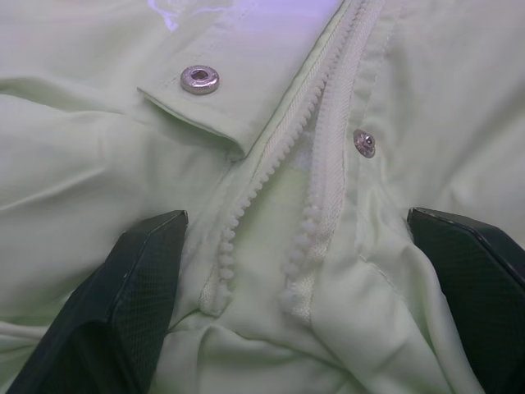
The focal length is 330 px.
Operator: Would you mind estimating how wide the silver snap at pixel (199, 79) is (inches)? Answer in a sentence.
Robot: To grasp the silver snap at pixel (199, 79), the gripper must open about 0.5in.
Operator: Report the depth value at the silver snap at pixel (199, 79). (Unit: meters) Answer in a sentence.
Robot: The silver snap at pixel (199, 79) has a depth from the camera of 0.102m.
